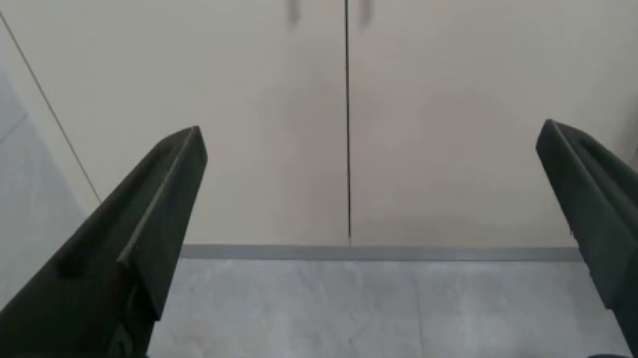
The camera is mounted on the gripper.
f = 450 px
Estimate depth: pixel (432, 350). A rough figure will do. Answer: about 74 centimetres
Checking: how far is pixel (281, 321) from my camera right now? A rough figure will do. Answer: about 80 centimetres
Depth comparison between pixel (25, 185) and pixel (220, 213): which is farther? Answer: pixel (220, 213)
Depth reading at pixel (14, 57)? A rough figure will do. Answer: about 55 centimetres
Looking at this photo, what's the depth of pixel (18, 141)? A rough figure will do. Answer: about 60 centimetres
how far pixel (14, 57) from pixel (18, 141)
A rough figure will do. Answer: about 11 centimetres
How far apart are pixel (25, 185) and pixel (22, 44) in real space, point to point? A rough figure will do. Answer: about 19 centimetres
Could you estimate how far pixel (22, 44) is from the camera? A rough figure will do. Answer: about 54 centimetres
